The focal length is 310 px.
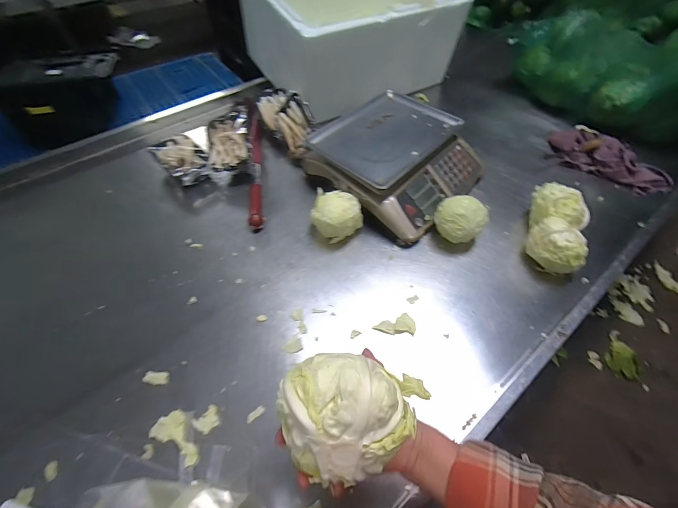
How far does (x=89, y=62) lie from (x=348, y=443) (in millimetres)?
2506

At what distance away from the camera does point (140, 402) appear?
50.0cm

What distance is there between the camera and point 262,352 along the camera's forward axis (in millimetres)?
553

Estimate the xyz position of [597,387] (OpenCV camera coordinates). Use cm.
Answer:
(103.7, 53.4, 125.1)

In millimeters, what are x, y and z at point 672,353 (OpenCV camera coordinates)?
(1393, 416, 1303)

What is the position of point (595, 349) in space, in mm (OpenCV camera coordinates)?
(1083, 402, 1318)

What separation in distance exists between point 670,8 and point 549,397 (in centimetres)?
193.9

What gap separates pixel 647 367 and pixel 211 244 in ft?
5.598

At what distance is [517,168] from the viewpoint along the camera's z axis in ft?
2.786

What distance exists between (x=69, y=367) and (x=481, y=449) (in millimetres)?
620

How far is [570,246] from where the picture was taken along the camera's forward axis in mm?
576

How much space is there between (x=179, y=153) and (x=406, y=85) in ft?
2.362

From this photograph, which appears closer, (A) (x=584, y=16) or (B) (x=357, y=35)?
(B) (x=357, y=35)

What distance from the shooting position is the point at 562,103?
0.953 m

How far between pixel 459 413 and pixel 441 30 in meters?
1.004

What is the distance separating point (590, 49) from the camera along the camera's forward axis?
0.897 m

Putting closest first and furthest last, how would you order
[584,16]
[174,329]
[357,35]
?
[174,329] → [357,35] → [584,16]

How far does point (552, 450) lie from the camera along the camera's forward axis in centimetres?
112.2

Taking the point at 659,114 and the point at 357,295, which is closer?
the point at 357,295

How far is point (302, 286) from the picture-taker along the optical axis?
24.67 inches

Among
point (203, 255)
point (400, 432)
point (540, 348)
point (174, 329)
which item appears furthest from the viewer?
point (203, 255)

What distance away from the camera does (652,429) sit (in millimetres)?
1155

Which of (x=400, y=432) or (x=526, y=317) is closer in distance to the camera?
(x=400, y=432)
